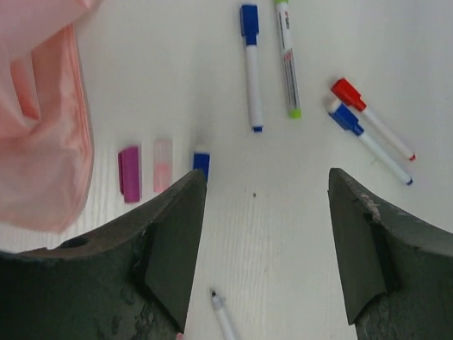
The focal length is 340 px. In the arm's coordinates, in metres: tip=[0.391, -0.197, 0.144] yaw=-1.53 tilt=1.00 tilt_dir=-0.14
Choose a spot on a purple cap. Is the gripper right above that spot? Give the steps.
Purple cap: at (129, 157)
Going straight down, the gripper lands at: (223, 171)
Gap right in the picture ≈ -0.070 m
Gap up in the picture ≈ 0.012 m
Picture right, in the arm's axes = (cos(yaw), sin(yaw)) = (cos(-1.53), sin(-1.53)) = (0.041, -0.999)
Picture up, in the arm's axes = (-sin(yaw), cos(yaw)) = (0.999, 0.041)
Move = gap right × picture right + gap up × picture up = -0.070 × (0.041, -0.999) + 0.012 × (0.999, 0.041) = (0.009, 0.070) m
Target = tip + move = (0.391, -0.197) + (0.009, 0.070) = (0.400, -0.127) m
Distance to move = √(0.009² + 0.070²) = 0.071 m
Lined up (within 0.02 m)? 0.071 ≥ 0.02, so no
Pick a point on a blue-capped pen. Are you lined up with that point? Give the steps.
Blue-capped pen: at (250, 10)
Going straight down, the gripper lands at: (223, 171)
Gap right in the picture ≈ 0.018 m
Gap up in the picture ≈ 0.130 m
Picture right, in the arm's axes = (cos(yaw), sin(yaw)) = (cos(-1.53), sin(-1.53)) = (0.041, -0.999)
Picture up, in the arm's axes = (-sin(yaw), cos(yaw)) = (0.999, 0.041)
Move = gap right × picture right + gap up × picture up = 0.018 × (0.041, -0.999) + 0.130 × (0.999, 0.041) = (0.131, -0.013) m
Target = tip + move = (0.391, -0.197) + (0.131, -0.013) = (0.522, -0.210) m
Distance to move = √(0.131² + (-0.013)²) = 0.132 m
Lined up (within 0.02 m)? 0.132 ≥ 0.02, so no
